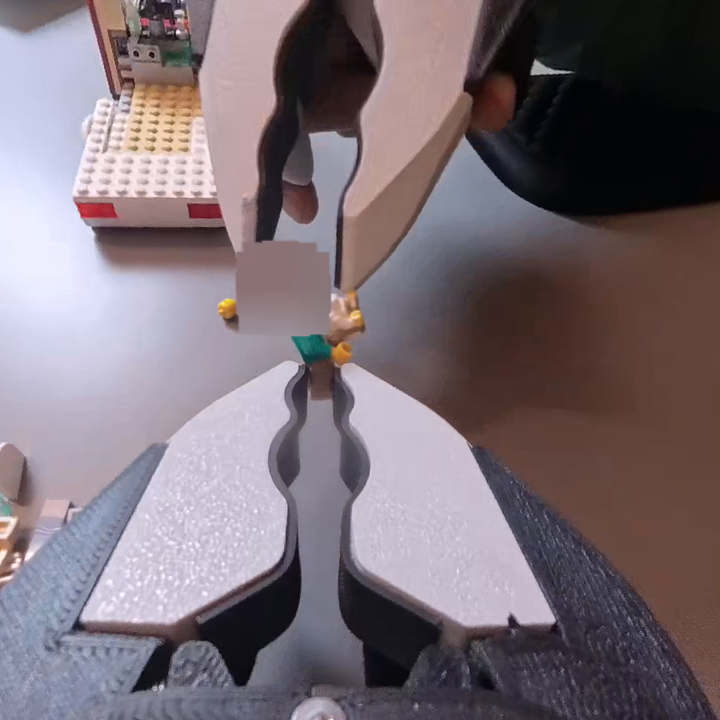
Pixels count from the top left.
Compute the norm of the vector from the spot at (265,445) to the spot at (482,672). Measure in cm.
That's roughly 5.4 centimeters.

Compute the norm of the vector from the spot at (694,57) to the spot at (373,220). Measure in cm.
That's roughly 25.9 centimeters.

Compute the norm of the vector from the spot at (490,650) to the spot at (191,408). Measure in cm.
That's roughly 14.4 centimeters.

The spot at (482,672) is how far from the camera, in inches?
Its depth is about 2.3 inches.

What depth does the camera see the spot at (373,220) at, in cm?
It's 12.8 centimeters away.

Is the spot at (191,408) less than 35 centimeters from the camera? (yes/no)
yes

